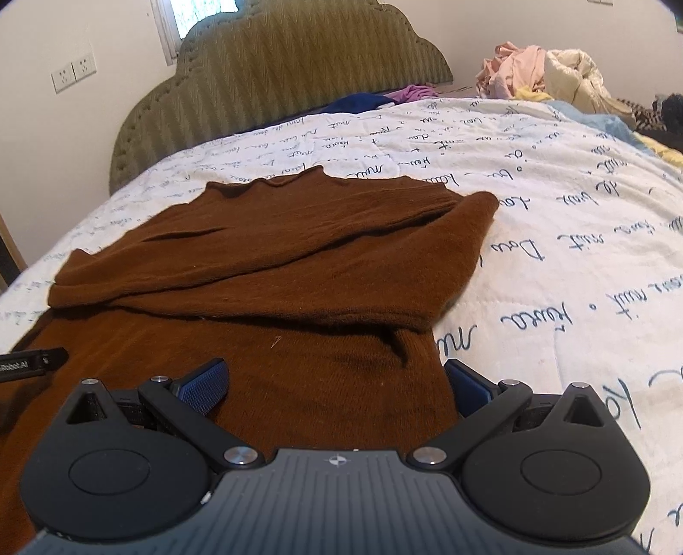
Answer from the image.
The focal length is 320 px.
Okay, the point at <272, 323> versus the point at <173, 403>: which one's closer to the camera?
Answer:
point at <173, 403>
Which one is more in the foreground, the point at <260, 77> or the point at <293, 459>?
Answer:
point at <293, 459>
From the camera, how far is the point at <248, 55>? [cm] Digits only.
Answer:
104.4
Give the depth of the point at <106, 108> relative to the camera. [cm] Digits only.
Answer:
81.3
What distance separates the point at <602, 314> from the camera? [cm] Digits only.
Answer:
13.7
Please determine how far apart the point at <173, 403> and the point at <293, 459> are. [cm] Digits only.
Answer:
4.0
